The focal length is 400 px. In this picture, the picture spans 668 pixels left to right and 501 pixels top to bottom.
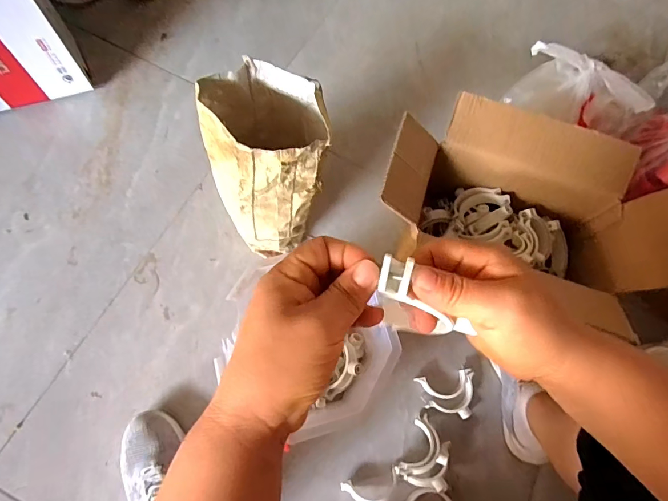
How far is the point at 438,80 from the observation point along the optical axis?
0.986 meters

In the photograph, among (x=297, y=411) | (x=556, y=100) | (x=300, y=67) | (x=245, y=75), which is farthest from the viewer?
(x=300, y=67)

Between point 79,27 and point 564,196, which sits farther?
point 79,27

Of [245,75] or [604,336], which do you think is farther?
[245,75]

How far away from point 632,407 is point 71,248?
0.890 metres

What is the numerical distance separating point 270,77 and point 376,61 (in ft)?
1.596

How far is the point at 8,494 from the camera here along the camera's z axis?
0.625 meters

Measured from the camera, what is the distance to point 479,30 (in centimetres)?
104.3

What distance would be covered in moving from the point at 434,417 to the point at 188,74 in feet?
2.955

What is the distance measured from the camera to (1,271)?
77.1 centimetres

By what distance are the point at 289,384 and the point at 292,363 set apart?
1.0cm

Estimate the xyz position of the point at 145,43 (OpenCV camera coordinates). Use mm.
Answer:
(-471, -518, 1005)

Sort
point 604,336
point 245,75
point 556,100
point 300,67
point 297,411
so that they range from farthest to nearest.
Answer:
point 300,67, point 556,100, point 245,75, point 604,336, point 297,411

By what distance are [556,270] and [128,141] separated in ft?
3.019

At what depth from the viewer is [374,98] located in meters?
0.956

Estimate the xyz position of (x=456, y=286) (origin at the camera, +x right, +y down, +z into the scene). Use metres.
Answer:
(0.068, 0.020, 0.224)

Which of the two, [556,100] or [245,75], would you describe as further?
[556,100]

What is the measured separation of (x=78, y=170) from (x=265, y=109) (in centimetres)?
47.1

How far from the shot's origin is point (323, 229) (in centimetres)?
81.9

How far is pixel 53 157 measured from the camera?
2.844ft

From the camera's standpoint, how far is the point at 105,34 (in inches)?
39.51

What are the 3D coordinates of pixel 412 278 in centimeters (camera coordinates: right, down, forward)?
(4.4, 1.6, 22.6)

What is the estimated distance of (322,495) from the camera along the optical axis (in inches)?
25.92
